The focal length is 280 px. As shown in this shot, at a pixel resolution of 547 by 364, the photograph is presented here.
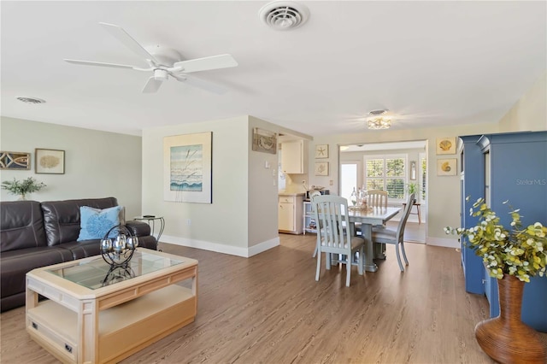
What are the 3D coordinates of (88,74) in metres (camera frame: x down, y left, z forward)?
(-1.03, 1.77, 2.69)

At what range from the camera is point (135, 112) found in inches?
165

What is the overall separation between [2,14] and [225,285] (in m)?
2.83

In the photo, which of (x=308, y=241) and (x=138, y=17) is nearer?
(x=138, y=17)

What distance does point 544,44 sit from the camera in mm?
1999

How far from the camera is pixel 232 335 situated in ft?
7.07

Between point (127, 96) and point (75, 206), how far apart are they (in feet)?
4.91

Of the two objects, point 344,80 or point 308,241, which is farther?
point 308,241

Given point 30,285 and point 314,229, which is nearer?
point 30,285

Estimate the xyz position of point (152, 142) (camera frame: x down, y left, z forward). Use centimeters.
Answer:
(-78, 236, 547)

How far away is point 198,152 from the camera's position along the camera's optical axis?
15.8 ft

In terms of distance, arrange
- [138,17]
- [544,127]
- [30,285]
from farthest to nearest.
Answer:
[544,127]
[30,285]
[138,17]

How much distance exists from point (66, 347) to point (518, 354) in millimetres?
2828

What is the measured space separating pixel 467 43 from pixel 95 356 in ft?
10.5

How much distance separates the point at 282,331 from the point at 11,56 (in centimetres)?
311

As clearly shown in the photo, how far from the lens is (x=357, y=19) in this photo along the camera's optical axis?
172 centimetres

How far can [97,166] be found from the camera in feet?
19.0

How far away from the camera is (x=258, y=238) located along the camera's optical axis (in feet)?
15.1

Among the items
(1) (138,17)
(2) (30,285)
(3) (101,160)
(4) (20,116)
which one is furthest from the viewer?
(3) (101,160)

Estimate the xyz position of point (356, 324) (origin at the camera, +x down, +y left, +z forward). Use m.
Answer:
(1.18, -0.69, 2.32)

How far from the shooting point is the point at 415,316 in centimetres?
246

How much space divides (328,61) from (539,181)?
5.96ft

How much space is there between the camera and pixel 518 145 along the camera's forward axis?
2.12 m
